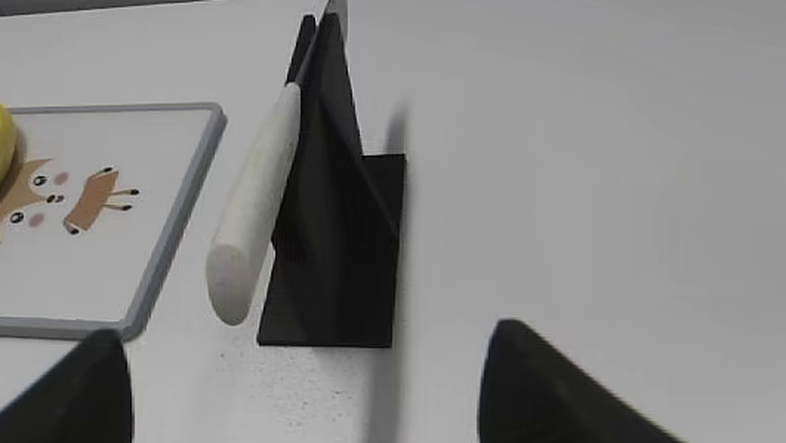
need to line the fingers up with the handle at x=242, y=240, which way, left or right? Tell me briefly. Left, as far as I can tell.
Distance the end effector must still advance to come level with the board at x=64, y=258? Tell me briefly. 13.6 inches.
How far forward, along the gripper's axis, is the black stand at x=333, y=283 from the tips of the jaws? Answer in a sentence. That'd be 9.9 inches.
Moving forward 3.9 inches along where it's aimed, does the hand stay short of the handle at x=242, y=240? (yes/no) yes
Is the black stand at x=333, y=283 on the gripper's line, within 2 inches? (yes/no) no
